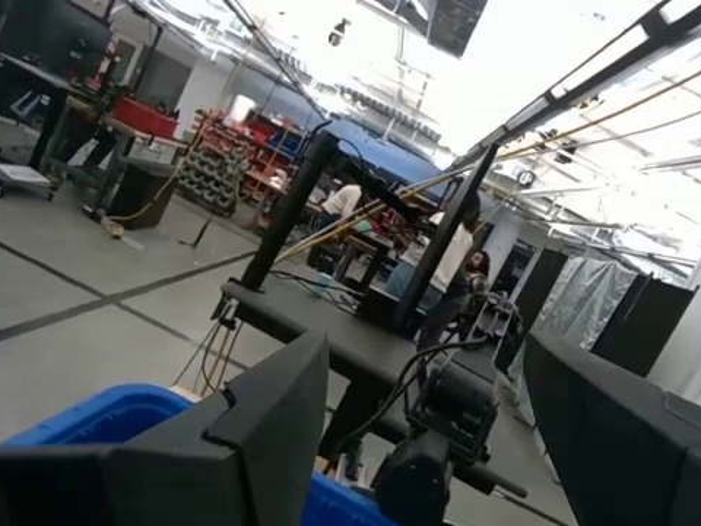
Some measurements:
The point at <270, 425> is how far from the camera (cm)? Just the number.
6.9

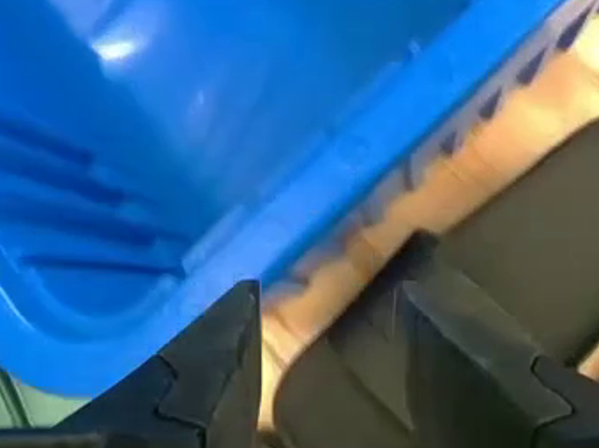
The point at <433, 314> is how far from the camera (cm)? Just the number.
9.0

